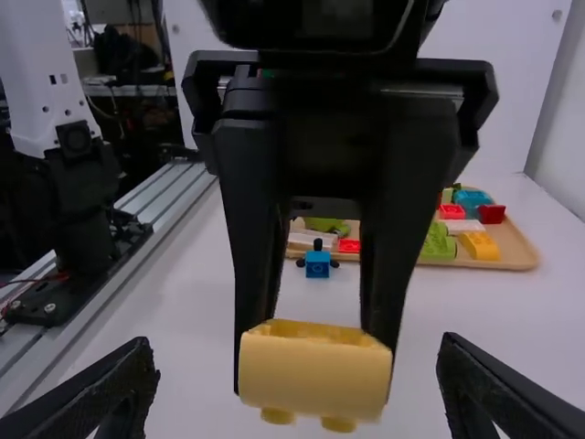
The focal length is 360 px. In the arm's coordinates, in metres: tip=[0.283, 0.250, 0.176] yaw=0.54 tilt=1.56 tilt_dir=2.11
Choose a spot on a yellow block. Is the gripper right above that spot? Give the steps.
Yellow block: at (327, 372)
Spot straight below the gripper: (296, 355)
Offset right in the image ≈ 0.006 m
Offset up in the image ≈ -0.017 m
Image right, in the arm's axes = (cos(yaw), sin(yaw)) = (cos(0.54), sin(0.54)) = (0.858, 0.514)
Image up, in the arm's axes = (-sin(yaw), cos(yaw)) = (-0.514, 0.858)
Move = offset right · image right + offset up · image up = 0.006 · (0.858, 0.514) + (-0.017) · (-0.514, 0.858) = (0.014, -0.012) m
Target = tip + move = (0.283, 0.250) + (0.014, -0.012) = (0.297, 0.238) m
Length of the move = √(0.014² + (-0.012)²) = 0.018 m
Lined up (within 0.02 m)? 0.018 < 0.02, so yes
